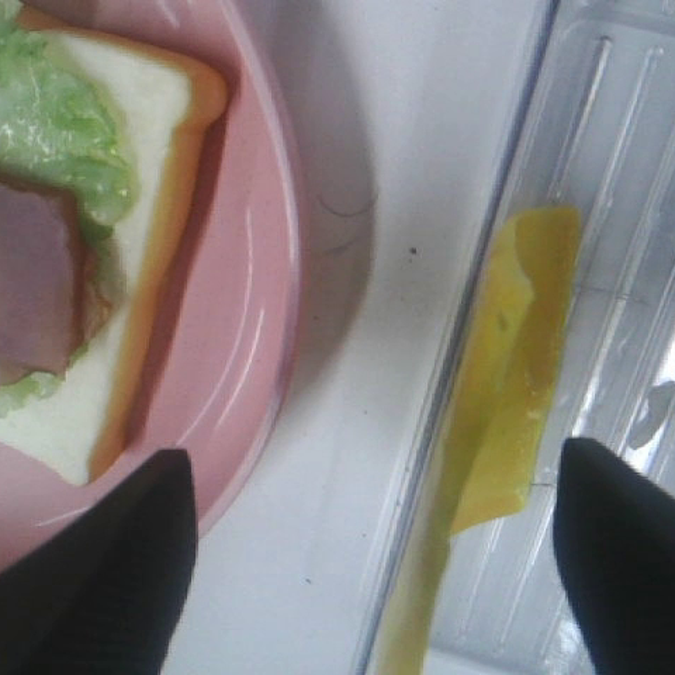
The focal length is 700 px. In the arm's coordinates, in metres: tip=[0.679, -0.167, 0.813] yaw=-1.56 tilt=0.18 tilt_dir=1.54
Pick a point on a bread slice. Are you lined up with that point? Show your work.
Bread slice: pixel (165, 97)
Where the gripper would land: (409, 340)
Gap right in the image: about -0.054 m
Gap up in the image: about 0.061 m
Image right, in the arm's axes = (cos(yaw), sin(yaw)) = (cos(-1.56), sin(-1.56)) = (0.011, -1.000)
Image up, in the arm's axes = (-sin(yaw), cos(yaw)) = (1.000, 0.011)
Move = gap right * image right + gap up * image up = -0.054 * (0.011, -1.000) + 0.061 * (1.000, 0.011) = (0.060, 0.055) m
Target = tip + move = (0.679, -0.167) + (0.060, 0.055) = (0.739, -0.112) m
Distance to move = sqrt(0.060^2 + 0.055^2) = 0.081 m
Lined up (within 0.02 m)? 0.081 >= 0.02, so no
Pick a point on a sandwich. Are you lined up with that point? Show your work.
Sandwich: pixel (62, 132)
Where the gripper would land: (409, 340)
Gap right in the image: about -0.076 m
Gap up in the image: about 0.053 m
Image right, in the arm's axes = (cos(yaw), sin(yaw)) = (cos(-1.56), sin(-1.56)) = (0.011, -1.000)
Image up, in the arm's axes = (-sin(yaw), cos(yaw)) = (1.000, 0.011)
Move = gap right * image right + gap up * image up = -0.076 * (0.011, -1.000) + 0.053 * (1.000, 0.011) = (0.052, 0.077) m
Target = tip + move = (0.679, -0.167) + (0.052, 0.077) = (0.731, -0.090) m
Distance to move = sqrt(0.052^2 + 0.077^2) = 0.093 m
Lined up (within 0.02 m)? 0.093 >= 0.02, so no
